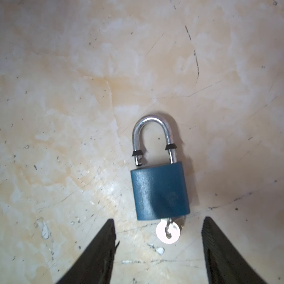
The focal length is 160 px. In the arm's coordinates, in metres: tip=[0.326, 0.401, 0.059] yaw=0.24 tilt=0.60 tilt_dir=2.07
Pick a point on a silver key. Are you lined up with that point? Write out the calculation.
Silver key: pixel (169, 232)
Spot straight below the gripper: (162, 212)
Error right in the picture ≈ 0.004 m
Error up in the picture ≈ -0.017 m
Picture right, in the arm's axes = (cos(yaw), sin(yaw)) = (cos(0.24), sin(0.24)) = (0.971, 0.238)
Picture up, in the arm's axes = (-sin(yaw), cos(yaw)) = (-0.238, 0.971)
Move = error right × picture right + error up × picture up = 0.004 × (0.971, 0.238) + (-0.017) × (-0.238, 0.971) = (0.008, -0.016) m
New position = tip + move = (0.326, 0.401) + (0.008, -0.016) = (0.334, 0.385) m
Length of the move = √(0.008² + (-0.016)²) = 0.018 m
Lined up (within 0.02 m)? 0.018 < 0.02, so yes
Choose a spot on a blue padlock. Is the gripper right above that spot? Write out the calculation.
Blue padlock: pixel (159, 192)
Spot straight below the gripper: (162, 212)
Error right in the picture ≈ -0.003 m
Error up in the picture ≈ 0.015 m
Picture right, in the arm's axes = (cos(yaw), sin(yaw)) = (cos(0.24), sin(0.24)) = (0.971, 0.238)
Picture up, in the arm's axes = (-sin(yaw), cos(yaw)) = (-0.238, 0.971)
Move = error right × picture right + error up × picture up = -0.003 × (0.971, 0.238) + 0.015 × (-0.238, 0.971) = (-0.006, 0.014) m
New position = tip + move = (0.326, 0.401) + (-0.006, 0.014) = (0.320, 0.415) m
Length of the move = √((-0.006)² + 0.014²) = 0.015 m
Lined up (within 0.02 m)? 0.015 < 0.02, so yes
